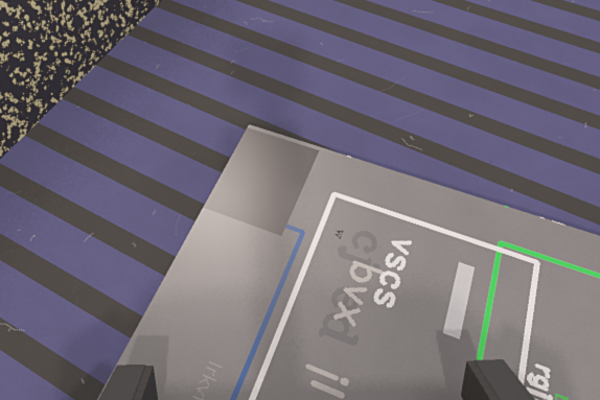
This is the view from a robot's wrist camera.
Robot, how far are your fingertips from the book seen at (360,320)? A rough figure will do. -> 3 cm
What is the distance that the fingertips are from the spot at (366,340)? A rough figure will do. -> 3 cm
how far do my fingers have to go to hit the spot at (344,73), each way
A rough figure will do. -> right by 3 cm, then up by 8 cm, then forward by 13 cm
